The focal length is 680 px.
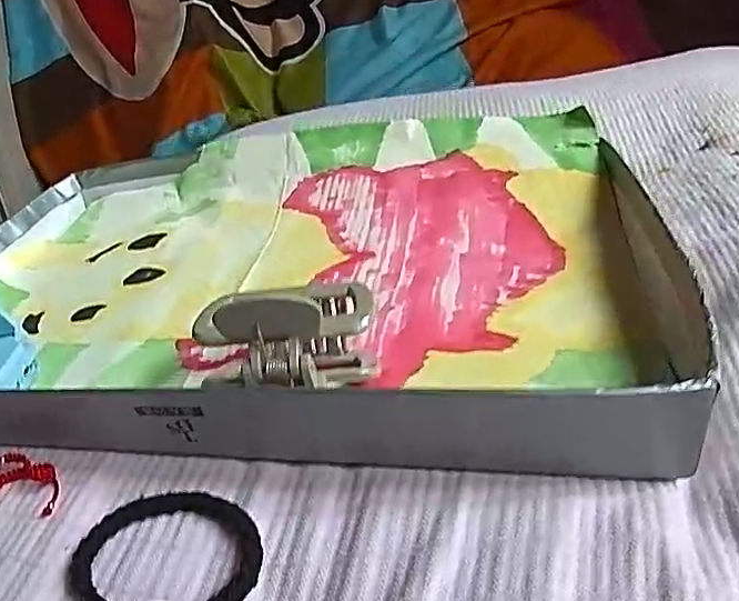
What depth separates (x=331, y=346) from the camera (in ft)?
0.71

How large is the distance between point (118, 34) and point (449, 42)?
0.64 m

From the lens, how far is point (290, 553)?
175 millimetres

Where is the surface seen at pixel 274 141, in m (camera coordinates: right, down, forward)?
(-0.054, -0.098, 0.409)

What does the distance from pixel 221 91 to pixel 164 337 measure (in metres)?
1.07

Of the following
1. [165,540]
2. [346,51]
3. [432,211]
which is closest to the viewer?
[165,540]

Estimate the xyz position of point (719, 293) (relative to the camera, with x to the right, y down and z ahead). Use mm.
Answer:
(146, -10, 258)

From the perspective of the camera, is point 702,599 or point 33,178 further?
point 33,178

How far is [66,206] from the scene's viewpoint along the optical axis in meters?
0.42

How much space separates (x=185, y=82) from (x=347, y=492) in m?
1.19

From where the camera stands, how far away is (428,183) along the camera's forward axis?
0.37m

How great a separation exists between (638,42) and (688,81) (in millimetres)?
948

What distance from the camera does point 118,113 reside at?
126.4 centimetres

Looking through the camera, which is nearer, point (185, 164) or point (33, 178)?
point (185, 164)

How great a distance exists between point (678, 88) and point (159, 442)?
0.41m

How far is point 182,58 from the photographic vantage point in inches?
48.42

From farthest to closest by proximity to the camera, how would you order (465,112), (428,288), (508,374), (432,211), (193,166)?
(465,112), (193,166), (432,211), (428,288), (508,374)

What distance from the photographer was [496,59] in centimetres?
118.0

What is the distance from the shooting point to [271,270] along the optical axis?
328mm

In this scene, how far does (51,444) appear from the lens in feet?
0.72

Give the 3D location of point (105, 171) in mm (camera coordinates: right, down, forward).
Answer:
(-171, -92, 432)

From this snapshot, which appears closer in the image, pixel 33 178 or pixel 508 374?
pixel 508 374

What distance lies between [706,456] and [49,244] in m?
0.38
